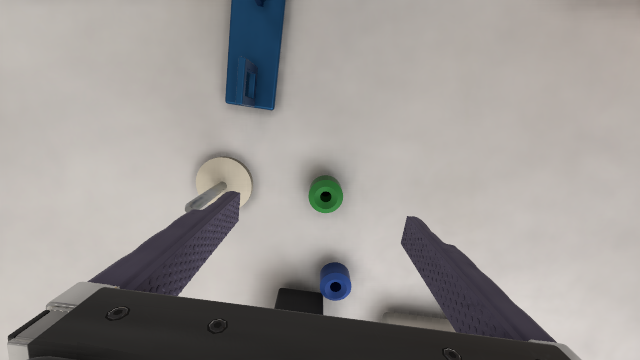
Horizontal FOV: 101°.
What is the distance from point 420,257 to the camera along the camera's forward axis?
0.560 ft

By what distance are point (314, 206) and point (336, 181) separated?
0.116ft

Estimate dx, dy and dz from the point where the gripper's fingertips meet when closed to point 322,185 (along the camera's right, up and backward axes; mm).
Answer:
(1, 24, -61)

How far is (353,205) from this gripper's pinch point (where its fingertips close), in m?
0.099

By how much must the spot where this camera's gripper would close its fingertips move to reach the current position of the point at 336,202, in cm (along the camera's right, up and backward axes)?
(1.5, 0.7, -6.4)

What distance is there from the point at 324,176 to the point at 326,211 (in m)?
0.038

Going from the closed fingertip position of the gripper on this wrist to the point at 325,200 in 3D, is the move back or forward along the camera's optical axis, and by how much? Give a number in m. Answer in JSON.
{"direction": "forward", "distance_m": 0.074}

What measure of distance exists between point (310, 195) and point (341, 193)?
0.032m

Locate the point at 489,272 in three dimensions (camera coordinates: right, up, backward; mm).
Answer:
(204, -111, -318)

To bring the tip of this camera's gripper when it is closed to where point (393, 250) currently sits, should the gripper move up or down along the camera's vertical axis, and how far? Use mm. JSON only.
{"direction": "down", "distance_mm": 53}

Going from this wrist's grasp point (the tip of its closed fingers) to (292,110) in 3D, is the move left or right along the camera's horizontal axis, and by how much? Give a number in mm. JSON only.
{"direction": "left", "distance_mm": 30}

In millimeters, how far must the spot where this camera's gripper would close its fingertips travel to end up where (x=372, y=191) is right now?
106

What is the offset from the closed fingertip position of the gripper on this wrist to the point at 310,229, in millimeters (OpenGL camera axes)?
(-13, -27, -99)

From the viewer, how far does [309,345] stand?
0.063 m

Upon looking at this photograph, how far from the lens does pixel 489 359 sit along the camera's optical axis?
66mm

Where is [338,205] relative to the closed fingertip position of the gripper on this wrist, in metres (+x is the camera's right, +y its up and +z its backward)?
(0.017, 0.004, -0.067)

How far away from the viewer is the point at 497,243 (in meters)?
0.309

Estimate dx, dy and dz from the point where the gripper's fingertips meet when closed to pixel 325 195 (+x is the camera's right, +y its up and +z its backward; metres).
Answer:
(0.004, 0.013, -0.087)

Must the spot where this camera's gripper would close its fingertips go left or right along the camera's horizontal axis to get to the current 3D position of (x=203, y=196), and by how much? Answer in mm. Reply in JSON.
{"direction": "left", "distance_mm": 103}

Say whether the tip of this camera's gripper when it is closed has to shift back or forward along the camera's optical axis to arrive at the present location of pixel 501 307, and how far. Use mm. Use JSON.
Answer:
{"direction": "back", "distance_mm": 101}
